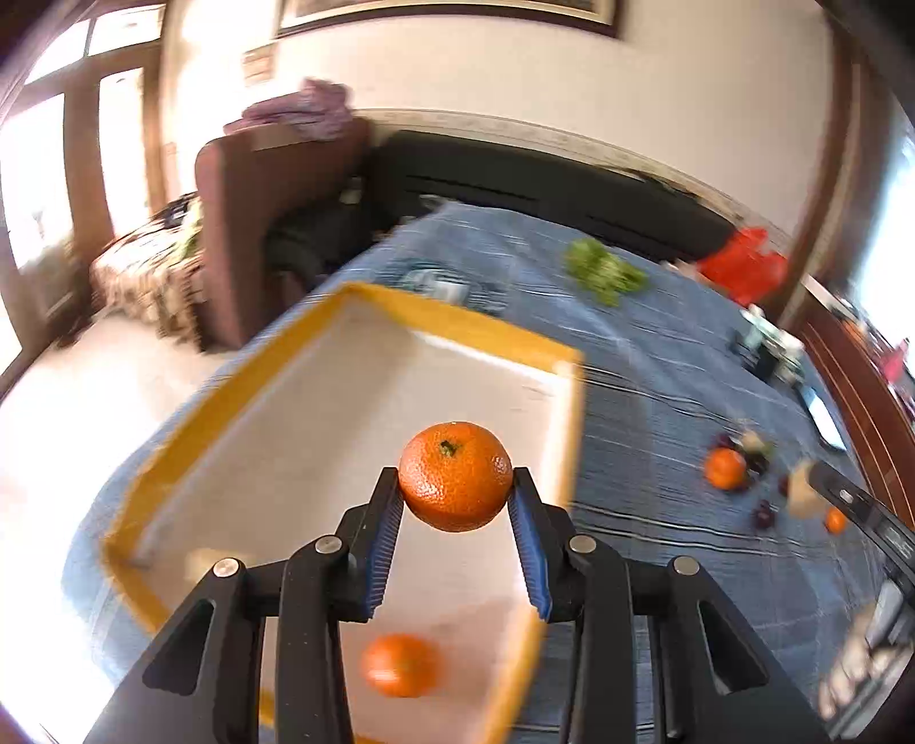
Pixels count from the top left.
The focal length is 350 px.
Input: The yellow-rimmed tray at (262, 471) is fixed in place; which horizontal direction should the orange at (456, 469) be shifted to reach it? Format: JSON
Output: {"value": "left"}
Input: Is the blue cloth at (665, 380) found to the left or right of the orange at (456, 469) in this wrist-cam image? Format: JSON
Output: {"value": "right"}
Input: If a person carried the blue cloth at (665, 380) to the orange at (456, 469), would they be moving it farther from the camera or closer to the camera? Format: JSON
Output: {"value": "closer"}
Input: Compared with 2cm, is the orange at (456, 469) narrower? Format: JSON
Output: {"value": false}
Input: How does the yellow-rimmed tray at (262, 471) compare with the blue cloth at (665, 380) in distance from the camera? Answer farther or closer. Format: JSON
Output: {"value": "closer"}
